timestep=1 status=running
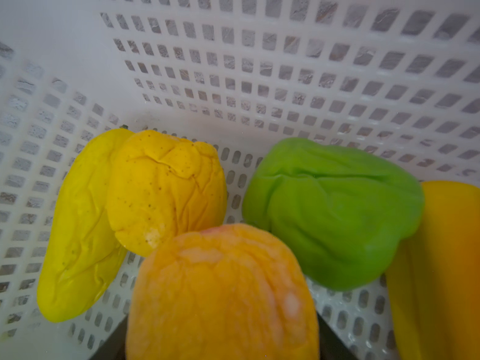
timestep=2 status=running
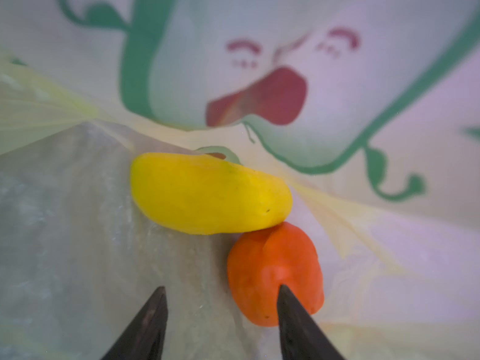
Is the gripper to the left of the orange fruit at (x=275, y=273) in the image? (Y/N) Y.
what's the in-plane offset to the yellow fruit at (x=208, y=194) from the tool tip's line 6 mm left; 19 mm up.
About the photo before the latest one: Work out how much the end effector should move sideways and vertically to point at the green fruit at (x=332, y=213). 44 mm right; 41 mm up.
